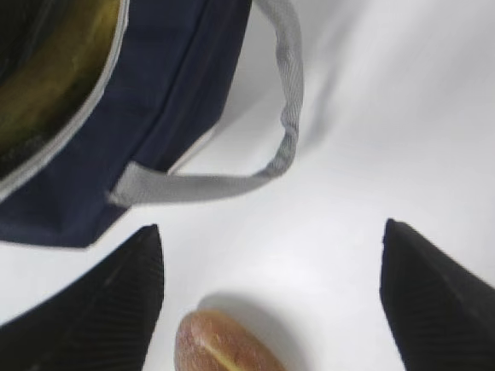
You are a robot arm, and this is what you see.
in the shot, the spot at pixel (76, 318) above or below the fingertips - Below
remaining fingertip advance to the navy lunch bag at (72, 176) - 0.067 m
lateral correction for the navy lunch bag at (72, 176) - Left: 0.085 m
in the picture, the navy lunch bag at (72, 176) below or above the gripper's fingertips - Above
